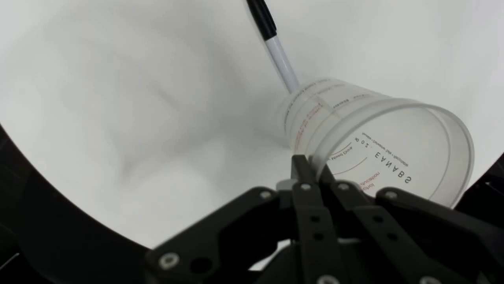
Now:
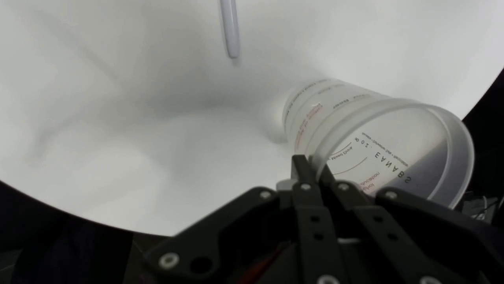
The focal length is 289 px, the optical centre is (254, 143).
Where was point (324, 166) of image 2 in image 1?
on the gripper
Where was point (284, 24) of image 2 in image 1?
[337, 75]
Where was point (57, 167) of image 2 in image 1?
hidden
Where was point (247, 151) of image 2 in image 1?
hidden
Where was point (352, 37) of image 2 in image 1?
[400, 62]
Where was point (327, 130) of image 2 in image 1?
moved
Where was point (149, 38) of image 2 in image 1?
[237, 123]
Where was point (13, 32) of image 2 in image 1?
[150, 152]
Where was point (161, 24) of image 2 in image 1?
[243, 111]
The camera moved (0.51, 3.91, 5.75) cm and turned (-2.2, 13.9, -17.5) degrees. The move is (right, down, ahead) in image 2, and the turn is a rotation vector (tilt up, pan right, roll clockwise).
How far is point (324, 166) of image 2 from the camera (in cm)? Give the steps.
In image 1: it moves with the camera, so can't triangulate
Depth ≈ 15.0 cm
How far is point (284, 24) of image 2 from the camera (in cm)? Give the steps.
In image 1: (337, 75)
Lens distortion: small
With the camera's turn undone = (337, 75) rotated by (2.2, -13.9, 17.5) degrees = (283, 83)
Shift in y = 83 - 24 = 59 px
Pixels from centre = 83 - 143 = -60 px
Depth = (focal length * move down - pixels from centre * move ahead) / shift = (289 * 3.91 - (-60) * 5.75) / 59 = (1129.99 - (-345)) / 59 = 1474.99 / 59 = 25.0 cm
